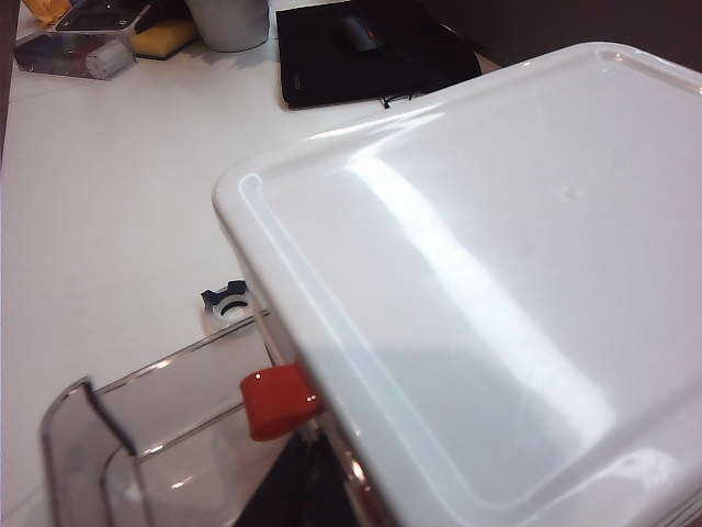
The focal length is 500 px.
<question>Which one is more in the foreground, the pulled-out drawer at (144, 440) or the point at (663, 448)?</question>
<answer>The point at (663, 448).</answer>
<question>Which one is more in the foreground, the point at (29, 36) or the point at (533, 381)?</question>
<answer>The point at (533, 381).</answer>
<question>Which one is more in the foreground, the point at (538, 200) or the point at (457, 424)?</question>
<answer>The point at (457, 424).</answer>
<question>Which one is more in the foreground, the point at (543, 470) or the point at (660, 214)?</question>
<answer>The point at (543, 470).</answer>
